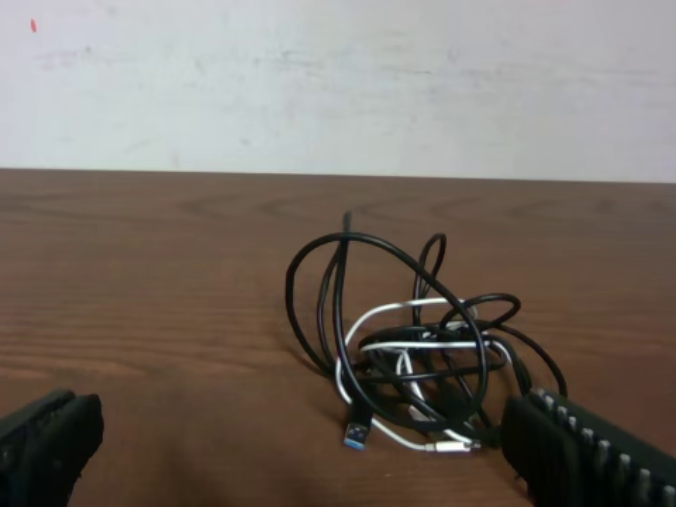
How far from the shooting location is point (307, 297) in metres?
0.392

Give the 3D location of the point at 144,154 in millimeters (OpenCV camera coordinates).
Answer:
(-246, -126, 563)

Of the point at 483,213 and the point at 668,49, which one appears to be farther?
the point at 668,49

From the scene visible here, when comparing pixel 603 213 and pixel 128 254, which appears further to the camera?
pixel 603 213

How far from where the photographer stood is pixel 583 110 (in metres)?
0.647

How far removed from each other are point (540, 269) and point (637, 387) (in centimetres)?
15.2

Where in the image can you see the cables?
[423, 351]

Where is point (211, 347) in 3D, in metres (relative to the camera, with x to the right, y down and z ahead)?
(-0.093, 0.069, 0.330)

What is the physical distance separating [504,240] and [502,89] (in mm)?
219

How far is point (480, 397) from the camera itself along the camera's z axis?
0.879 ft

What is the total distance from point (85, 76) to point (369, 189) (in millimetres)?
365

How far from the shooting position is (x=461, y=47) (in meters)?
0.571

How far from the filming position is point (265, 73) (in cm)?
54.2

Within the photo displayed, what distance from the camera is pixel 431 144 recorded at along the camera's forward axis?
0.630 meters

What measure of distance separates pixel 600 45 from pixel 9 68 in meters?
0.715

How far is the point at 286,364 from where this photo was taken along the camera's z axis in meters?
0.324

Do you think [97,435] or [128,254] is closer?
[97,435]

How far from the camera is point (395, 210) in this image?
1.816ft
